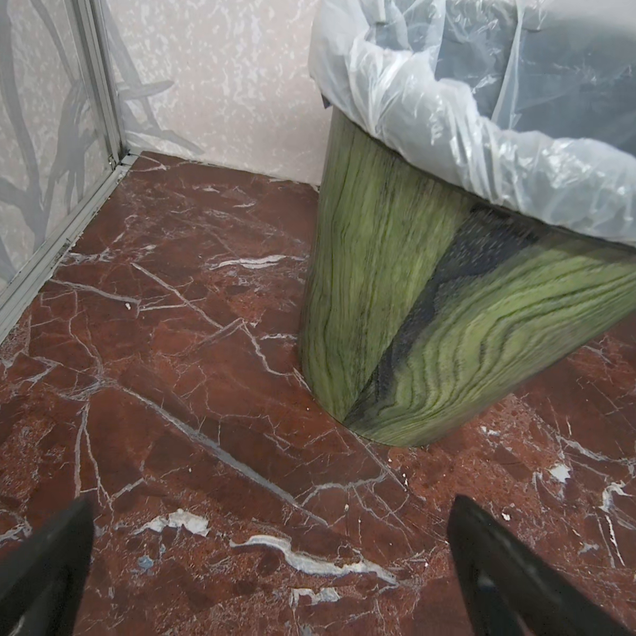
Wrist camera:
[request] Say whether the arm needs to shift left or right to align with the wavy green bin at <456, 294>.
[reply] right
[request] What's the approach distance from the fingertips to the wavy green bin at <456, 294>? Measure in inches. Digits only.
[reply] 3.9
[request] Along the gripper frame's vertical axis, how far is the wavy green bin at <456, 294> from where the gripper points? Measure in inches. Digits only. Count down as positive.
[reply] -0.7
